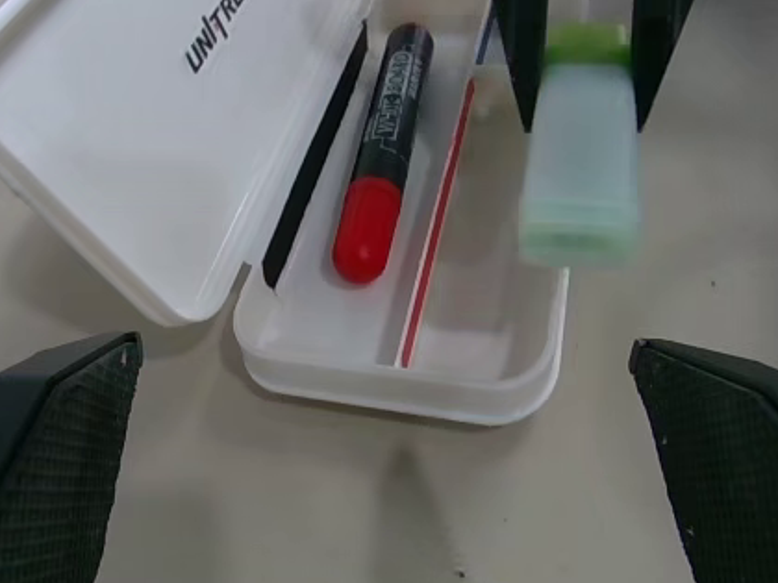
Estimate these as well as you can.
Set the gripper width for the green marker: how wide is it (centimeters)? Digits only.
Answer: 2.4
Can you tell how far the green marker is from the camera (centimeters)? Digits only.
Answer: 16.5
